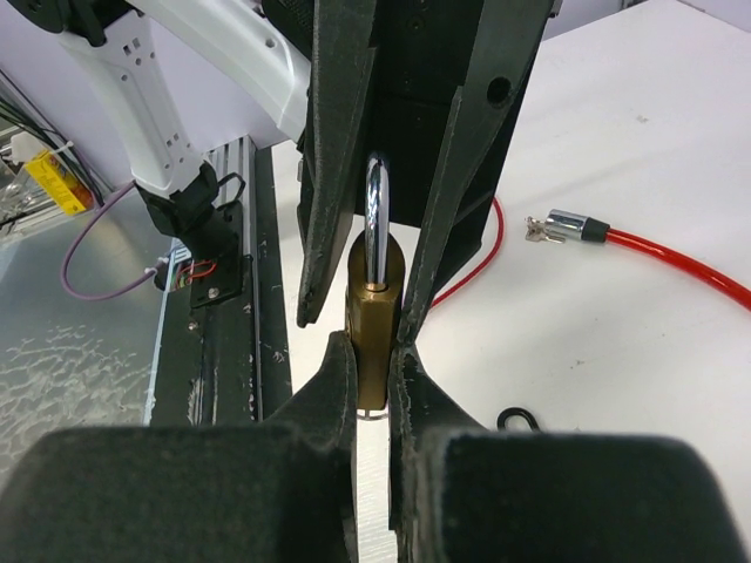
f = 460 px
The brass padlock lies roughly 4 centimeters from the fingertips.
